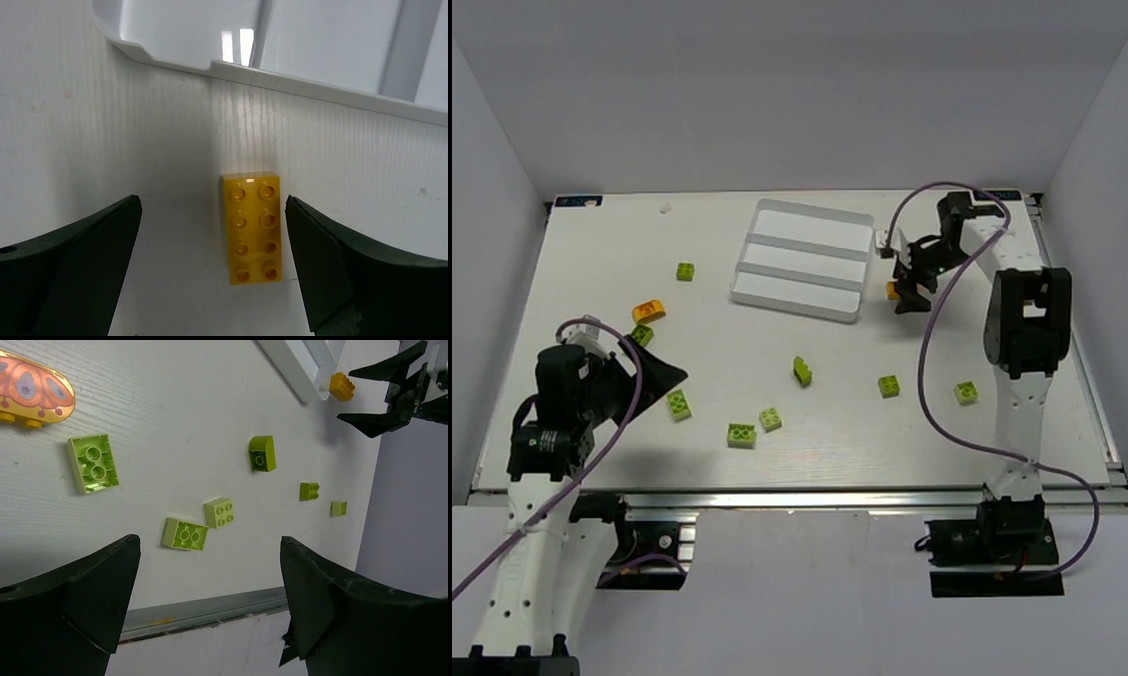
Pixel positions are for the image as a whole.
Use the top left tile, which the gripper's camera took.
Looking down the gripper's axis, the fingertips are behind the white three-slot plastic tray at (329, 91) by 4 centimetres.
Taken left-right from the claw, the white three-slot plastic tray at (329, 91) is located 6 centimetres to the right.
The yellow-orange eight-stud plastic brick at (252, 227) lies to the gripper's right.
